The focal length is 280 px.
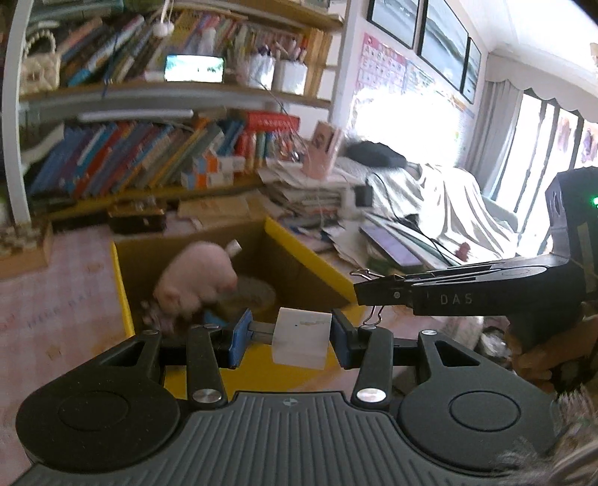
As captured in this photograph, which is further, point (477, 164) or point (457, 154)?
point (477, 164)

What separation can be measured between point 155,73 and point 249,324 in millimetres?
669

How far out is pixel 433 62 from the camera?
1.566 metres

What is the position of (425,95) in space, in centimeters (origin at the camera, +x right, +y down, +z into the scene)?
(104.6, -116.7, 171.5)

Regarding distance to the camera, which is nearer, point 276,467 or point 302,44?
point 276,467

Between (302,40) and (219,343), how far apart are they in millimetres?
968

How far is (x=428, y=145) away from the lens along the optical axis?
2057 mm

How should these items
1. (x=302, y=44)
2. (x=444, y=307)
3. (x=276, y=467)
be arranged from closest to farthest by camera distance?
(x=276, y=467) < (x=444, y=307) < (x=302, y=44)

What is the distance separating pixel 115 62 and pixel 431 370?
2.575 feet

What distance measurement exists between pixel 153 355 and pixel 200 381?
0.021 metres

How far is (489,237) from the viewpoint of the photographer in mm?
2039

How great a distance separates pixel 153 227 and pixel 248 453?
60.4 centimetres

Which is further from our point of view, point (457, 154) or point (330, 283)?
point (457, 154)

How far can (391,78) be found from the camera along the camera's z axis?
4.612ft

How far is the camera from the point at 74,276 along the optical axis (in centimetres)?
39.7

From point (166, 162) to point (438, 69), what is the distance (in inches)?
84.79

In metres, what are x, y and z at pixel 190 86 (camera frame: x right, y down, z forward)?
(-0.247, -0.409, 0.586)

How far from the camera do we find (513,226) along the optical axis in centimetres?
257.4

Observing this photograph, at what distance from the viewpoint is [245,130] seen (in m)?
0.820

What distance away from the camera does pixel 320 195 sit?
2.494ft

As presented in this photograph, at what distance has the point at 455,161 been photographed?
2685 mm

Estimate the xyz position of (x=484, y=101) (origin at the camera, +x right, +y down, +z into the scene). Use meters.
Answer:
(2.553, -1.920, 2.596)

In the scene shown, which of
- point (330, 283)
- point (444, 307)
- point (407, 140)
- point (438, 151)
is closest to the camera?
point (444, 307)
